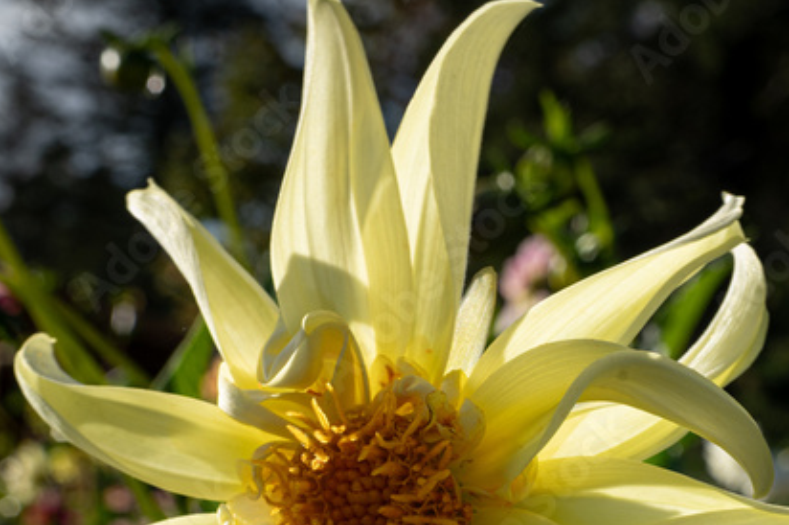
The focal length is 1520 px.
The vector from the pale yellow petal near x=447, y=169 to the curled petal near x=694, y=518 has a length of 7.1cm.
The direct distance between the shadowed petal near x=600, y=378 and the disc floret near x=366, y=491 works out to 5.2cm.
